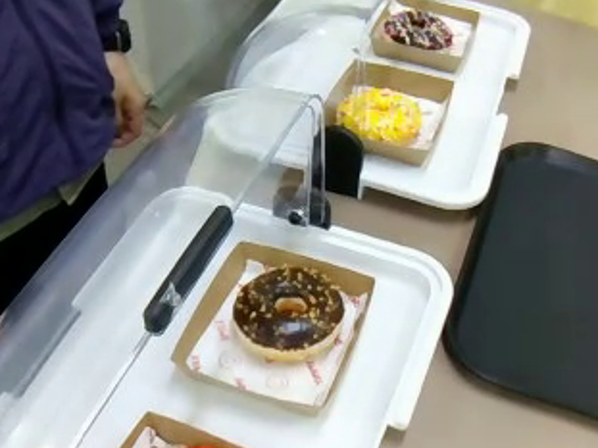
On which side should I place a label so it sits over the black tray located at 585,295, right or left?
Right.
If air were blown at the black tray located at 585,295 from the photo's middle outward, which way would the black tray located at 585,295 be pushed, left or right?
Right.
